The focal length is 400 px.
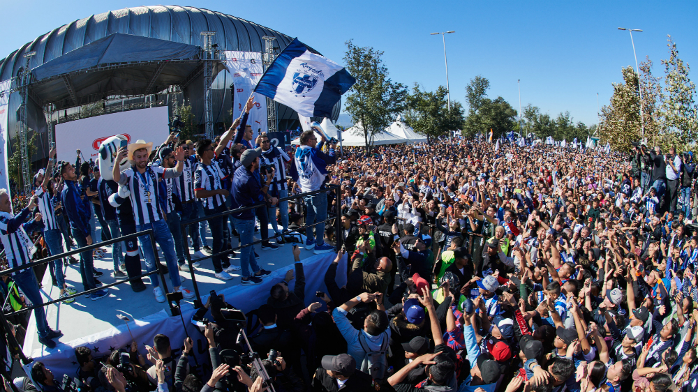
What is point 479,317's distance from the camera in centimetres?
408

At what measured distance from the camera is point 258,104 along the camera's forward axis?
14766mm

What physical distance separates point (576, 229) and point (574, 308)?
4.27 meters

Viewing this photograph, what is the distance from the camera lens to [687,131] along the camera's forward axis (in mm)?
11789

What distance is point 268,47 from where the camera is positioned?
17.9m

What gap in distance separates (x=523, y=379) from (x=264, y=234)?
3357 mm

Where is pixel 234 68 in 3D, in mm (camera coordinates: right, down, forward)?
(-4929, -5532, 17141)

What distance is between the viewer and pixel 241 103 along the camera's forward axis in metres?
16.8

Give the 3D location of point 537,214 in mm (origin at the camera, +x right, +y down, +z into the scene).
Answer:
(3900, 383, 8227)

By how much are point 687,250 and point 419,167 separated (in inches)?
389

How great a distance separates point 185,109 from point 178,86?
4.72 meters

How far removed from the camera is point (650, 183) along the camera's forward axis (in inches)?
485

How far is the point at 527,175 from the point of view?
15070mm

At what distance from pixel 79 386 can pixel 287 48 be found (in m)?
4.87

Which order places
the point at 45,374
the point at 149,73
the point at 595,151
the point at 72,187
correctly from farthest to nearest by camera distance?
the point at 595,151 > the point at 149,73 > the point at 72,187 > the point at 45,374

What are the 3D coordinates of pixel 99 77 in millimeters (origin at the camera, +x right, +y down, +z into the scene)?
(-15858, -7519, 25219)

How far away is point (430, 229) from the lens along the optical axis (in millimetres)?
6965

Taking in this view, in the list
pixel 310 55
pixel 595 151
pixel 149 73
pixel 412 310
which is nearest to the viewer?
pixel 412 310

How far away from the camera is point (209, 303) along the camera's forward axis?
3.80 metres

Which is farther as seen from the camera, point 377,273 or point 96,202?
point 96,202

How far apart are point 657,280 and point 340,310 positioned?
4.48m

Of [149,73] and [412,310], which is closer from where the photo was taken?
[412,310]

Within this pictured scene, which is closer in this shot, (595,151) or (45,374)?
(45,374)
